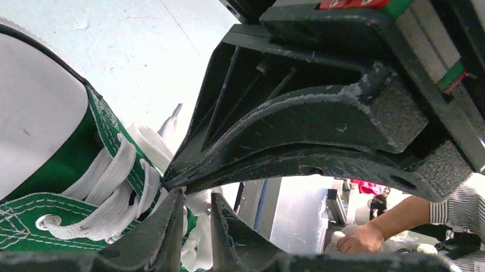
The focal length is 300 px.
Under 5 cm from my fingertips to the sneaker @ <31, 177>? No.
